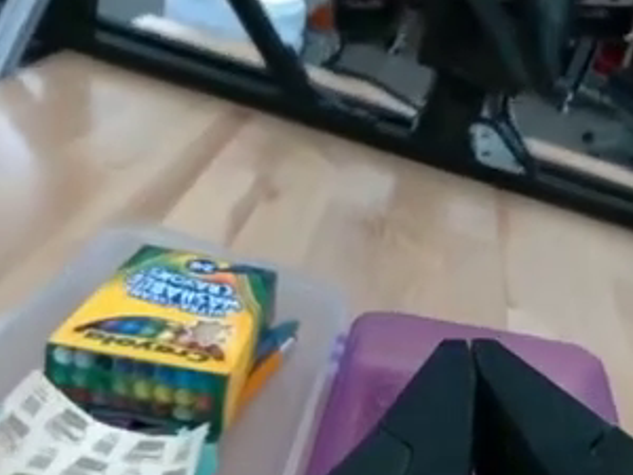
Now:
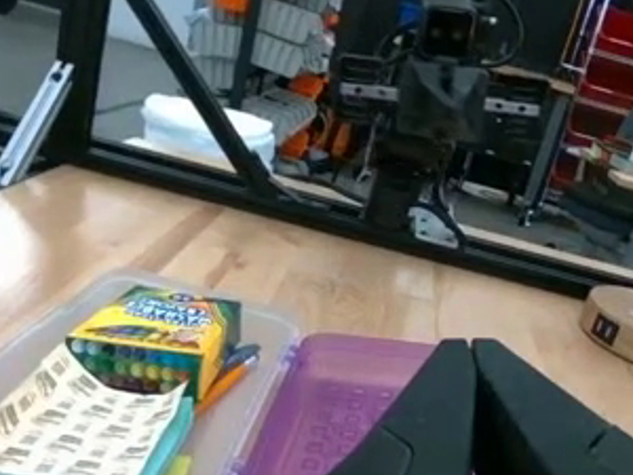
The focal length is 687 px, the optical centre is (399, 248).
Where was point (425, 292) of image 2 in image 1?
[487, 231]
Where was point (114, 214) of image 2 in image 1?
[123, 123]
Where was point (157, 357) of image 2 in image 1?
[168, 375]
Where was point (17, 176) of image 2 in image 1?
[8, 68]
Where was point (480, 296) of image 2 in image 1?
[551, 238]
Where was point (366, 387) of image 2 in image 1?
hidden
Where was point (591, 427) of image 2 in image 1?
on the gripper
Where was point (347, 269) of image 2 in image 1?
[397, 198]
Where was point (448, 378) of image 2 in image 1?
on the gripper
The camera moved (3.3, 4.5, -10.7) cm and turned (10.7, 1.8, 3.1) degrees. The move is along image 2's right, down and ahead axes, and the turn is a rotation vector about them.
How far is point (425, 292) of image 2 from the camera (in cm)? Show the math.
Match in image 1: (487, 231)
Lens distortion: small
Without the rotation = (487, 231) rotated by (-10.7, -1.8, -3.1) degrees = (468, 356)
Shift in y = 356 − 292 = 64 px
Pixels from centre = 356 − 248 = 108 px
Depth = (focal length × move down − pixels from centre × move ahead) ÷ shift = (687 × 4.5 − 108 × (-10.7)) ÷ 64 = (3091.5 − (-1155.6)) ÷ 64 = 4247.1 ÷ 64 = 66.4 cm
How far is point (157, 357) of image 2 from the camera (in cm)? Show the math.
Match in image 1: (168, 375)
Lens distortion: small
Without the rotation = (168, 375) rotated by (-10.7, -1.8, -3.1) degrees = (141, 531)
Shift in y = 531 − 357 = 174 px
Pixels from centre = 531 − 248 = 283 px
Depth = (focal length × move down − pixels from centre × move ahead) ÷ shift = (687 × 4.5 − 283 × (-10.7)) ÷ 174 = (3091.5 − (-3028.1)) ÷ 174 = 6119.6 ÷ 174 = 35.2 cm
